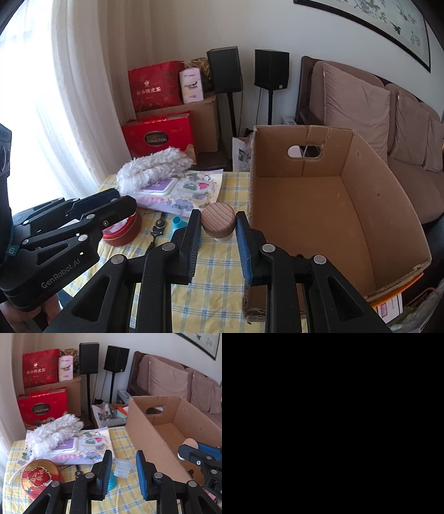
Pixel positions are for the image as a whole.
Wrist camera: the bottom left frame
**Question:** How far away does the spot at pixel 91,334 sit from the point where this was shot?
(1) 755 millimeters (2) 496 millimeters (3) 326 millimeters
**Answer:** 1

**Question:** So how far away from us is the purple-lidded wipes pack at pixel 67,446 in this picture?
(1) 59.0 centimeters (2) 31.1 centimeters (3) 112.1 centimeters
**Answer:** 2

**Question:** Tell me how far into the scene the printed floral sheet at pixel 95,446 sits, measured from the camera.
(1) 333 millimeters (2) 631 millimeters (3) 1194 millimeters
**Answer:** 1

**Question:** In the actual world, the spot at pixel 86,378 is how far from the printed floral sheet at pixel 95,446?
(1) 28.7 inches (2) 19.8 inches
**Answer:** 1

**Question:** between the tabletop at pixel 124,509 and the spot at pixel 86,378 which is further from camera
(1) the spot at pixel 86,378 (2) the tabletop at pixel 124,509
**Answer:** 1

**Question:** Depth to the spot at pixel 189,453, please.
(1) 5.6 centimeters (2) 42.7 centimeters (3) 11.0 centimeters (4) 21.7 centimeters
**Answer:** 3

